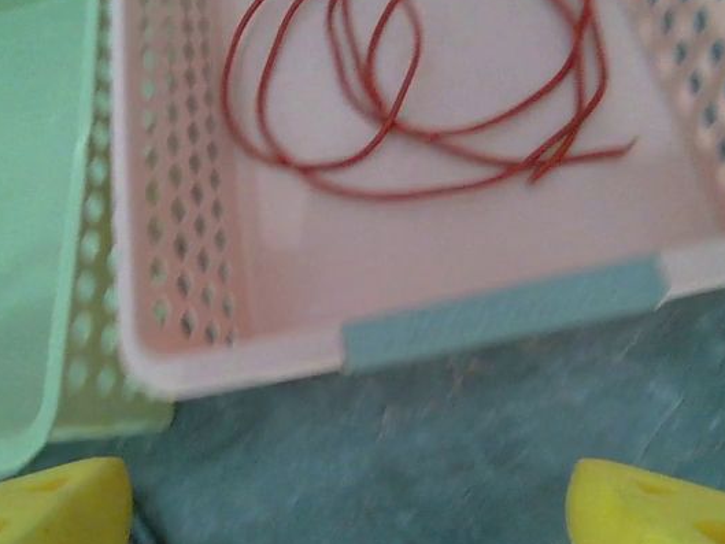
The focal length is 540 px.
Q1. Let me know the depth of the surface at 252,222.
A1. around 24.9 cm

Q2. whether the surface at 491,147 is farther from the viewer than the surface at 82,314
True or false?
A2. true

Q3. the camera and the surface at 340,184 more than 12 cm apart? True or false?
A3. true

